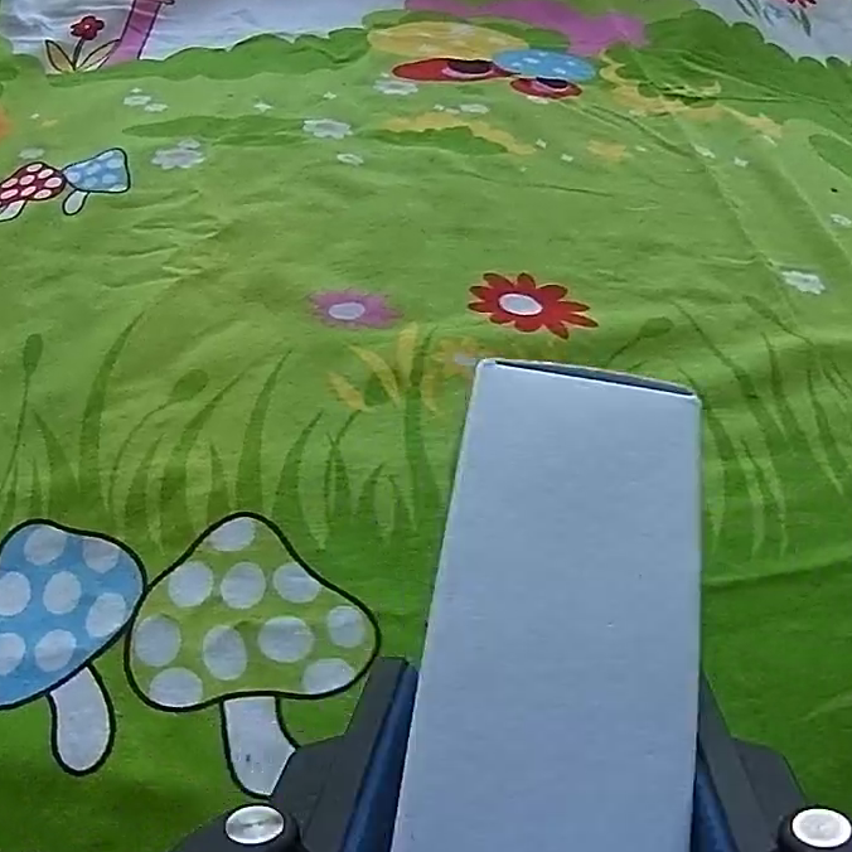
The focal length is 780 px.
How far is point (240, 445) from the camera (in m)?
0.196
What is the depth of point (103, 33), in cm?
30.9
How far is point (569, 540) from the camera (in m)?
0.103
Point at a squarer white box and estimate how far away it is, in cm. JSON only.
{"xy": [542, 834], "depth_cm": 8.4}
